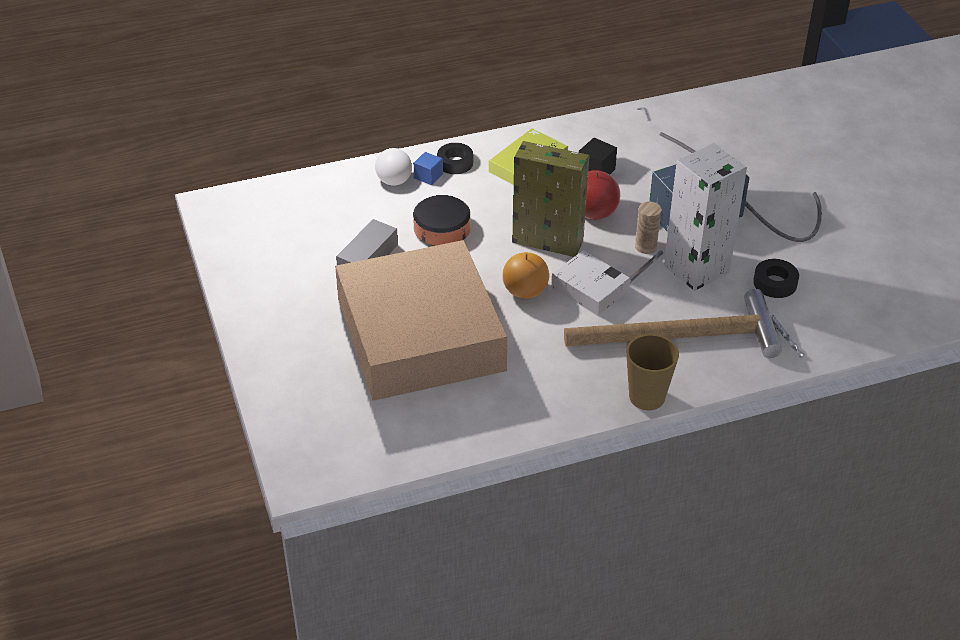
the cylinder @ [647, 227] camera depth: 2.10 m
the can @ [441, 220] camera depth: 2.14 m
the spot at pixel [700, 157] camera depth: 1.99 m
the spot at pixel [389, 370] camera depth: 1.90 m
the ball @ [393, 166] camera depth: 2.21 m
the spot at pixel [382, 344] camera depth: 1.91 m
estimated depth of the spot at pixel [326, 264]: 2.12 m
